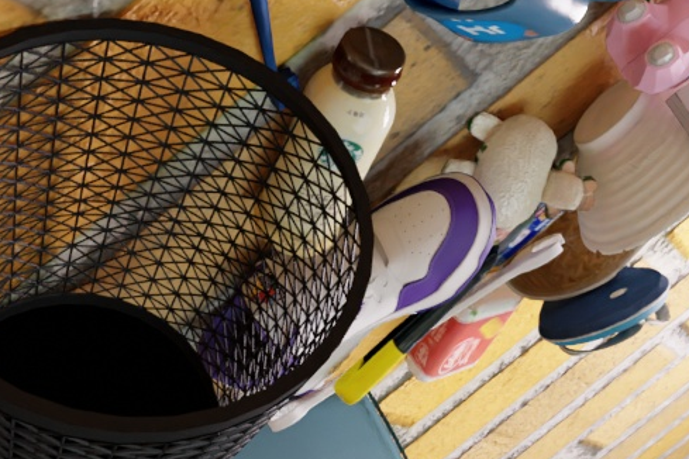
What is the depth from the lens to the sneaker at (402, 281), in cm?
90.5
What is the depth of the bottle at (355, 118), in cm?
79.2
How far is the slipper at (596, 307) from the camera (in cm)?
115.7
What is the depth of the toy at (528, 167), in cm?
95.4
